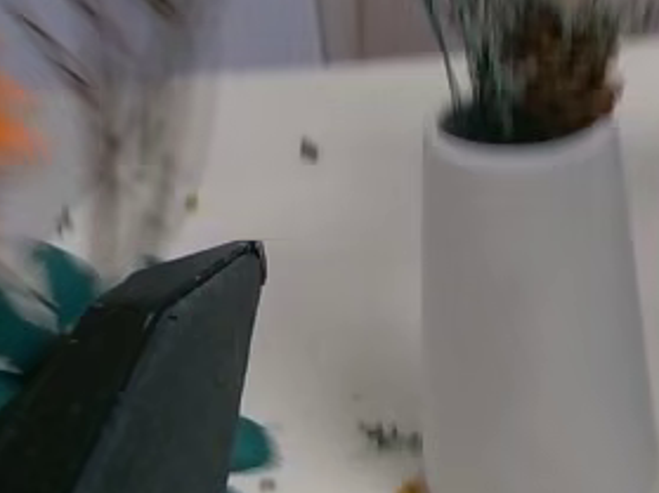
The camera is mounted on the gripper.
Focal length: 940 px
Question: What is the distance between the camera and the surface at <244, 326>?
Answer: 9.9 cm

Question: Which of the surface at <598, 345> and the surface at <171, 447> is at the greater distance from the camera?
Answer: the surface at <598, 345>

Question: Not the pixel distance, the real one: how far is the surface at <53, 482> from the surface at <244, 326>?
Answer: 3.6 cm

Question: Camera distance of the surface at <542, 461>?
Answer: 27.7 cm

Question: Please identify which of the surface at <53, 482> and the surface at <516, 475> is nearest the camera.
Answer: the surface at <53, 482>

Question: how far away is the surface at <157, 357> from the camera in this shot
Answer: 7.7 cm

